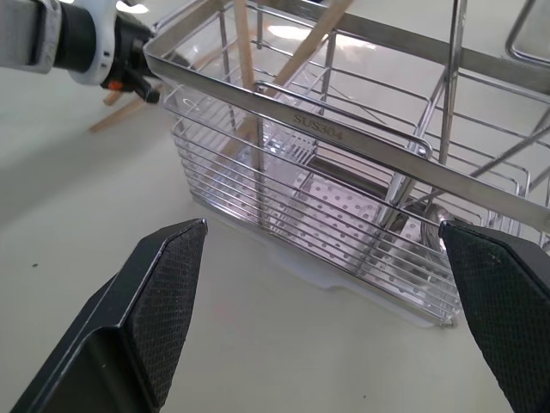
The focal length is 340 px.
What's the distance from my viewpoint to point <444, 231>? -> It's roughly 0.101 meters from the lens.
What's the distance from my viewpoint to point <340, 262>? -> It's roughly 0.255 meters from the lens.
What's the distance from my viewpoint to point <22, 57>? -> It's roughly 0.239 meters from the lens.
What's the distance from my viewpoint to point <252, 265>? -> It's roughly 0.260 meters from the lens.
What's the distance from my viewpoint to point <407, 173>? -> It's roughly 0.139 meters from the lens.
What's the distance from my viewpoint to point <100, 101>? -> It's roughly 0.358 meters from the lens.
